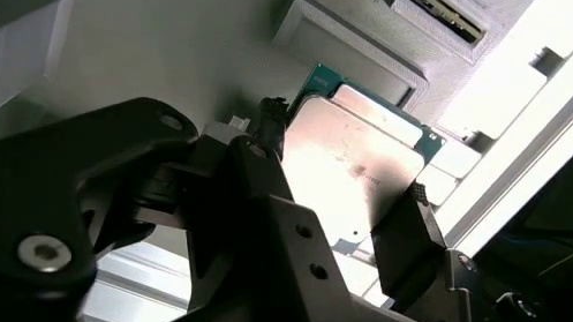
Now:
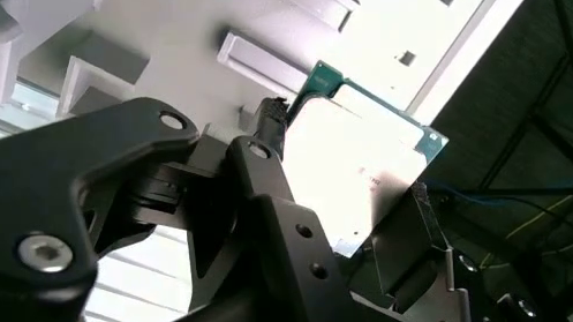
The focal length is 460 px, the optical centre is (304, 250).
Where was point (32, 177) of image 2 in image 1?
on the gripper
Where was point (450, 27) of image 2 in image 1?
[554, 105]
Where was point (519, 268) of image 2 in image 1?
[552, 309]
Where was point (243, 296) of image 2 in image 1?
on the gripper
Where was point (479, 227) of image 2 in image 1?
[509, 265]
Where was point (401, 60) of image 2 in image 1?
[480, 147]
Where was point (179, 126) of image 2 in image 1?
on the gripper
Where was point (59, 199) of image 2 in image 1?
on the gripper
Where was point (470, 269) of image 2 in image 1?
on the gripper
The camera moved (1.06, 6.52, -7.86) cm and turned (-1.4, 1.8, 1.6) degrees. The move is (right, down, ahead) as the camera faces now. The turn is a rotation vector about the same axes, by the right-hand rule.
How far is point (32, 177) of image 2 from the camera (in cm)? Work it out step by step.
In image 1: it moves with the camera, so can't triangulate
Depth by eye ~ 7.3 cm
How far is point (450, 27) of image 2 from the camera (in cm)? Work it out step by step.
In image 1: (554, 105)
Lens distortion: small
Corrected for the turn = (554, 105) rotated by (1.4, -1.8, -1.6) degrees = (533, 88)
Shift in x = 533 - 450 = 83 px
Pixels from centre = 533 - 304 = 229 px
Depth = (focal length * move right - pixels from centre * move ahead) / shift = (460 * 1.06 - 229 * (-7.86)) / 83 = (487.6 - (-1799.94)) / 83 = 2287.54 / 83 = 27.6 cm
